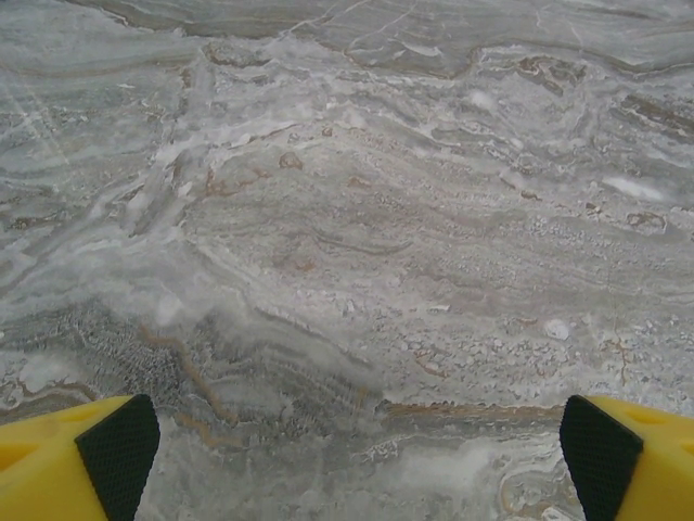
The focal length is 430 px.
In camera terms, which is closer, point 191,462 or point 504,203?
point 191,462

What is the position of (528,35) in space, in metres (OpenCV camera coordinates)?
(0.143, -0.184, 0.343)

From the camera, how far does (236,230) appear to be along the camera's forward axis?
22.1 cm

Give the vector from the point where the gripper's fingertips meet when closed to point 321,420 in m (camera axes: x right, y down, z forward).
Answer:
(-0.014, 0.028, 0.076)

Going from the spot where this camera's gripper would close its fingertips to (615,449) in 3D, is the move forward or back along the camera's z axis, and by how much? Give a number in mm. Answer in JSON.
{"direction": "back", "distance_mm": 18}

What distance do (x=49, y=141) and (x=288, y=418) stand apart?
8.94 inches

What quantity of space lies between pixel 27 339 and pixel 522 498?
213mm

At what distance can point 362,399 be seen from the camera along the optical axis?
6.83 inches

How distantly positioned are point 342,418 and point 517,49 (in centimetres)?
30.9

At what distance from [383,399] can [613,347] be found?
0.11 m

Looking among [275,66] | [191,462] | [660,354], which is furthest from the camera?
[275,66]

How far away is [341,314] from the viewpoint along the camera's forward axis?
19.6 cm

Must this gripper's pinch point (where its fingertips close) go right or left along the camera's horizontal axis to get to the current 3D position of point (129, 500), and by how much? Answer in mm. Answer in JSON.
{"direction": "left", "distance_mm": 45}

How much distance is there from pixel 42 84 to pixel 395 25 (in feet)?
0.86

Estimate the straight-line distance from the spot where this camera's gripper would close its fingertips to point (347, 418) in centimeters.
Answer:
8.1

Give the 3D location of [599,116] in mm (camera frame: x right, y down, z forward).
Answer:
(166, -97, 284)

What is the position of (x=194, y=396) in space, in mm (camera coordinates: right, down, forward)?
(-64, 55, 172)

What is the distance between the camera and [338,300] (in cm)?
20.0

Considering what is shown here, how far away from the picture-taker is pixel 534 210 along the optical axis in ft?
0.77

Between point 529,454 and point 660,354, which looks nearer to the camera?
point 529,454

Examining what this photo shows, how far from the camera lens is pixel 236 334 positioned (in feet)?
0.62

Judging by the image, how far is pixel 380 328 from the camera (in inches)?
7.56

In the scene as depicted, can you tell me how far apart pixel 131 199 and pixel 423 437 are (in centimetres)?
19.3

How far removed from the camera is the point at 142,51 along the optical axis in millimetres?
315

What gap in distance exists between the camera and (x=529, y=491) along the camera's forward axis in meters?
0.16

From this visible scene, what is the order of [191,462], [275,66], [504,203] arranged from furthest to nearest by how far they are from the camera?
[275,66]
[504,203]
[191,462]

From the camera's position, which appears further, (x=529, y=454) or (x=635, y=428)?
(x=529, y=454)
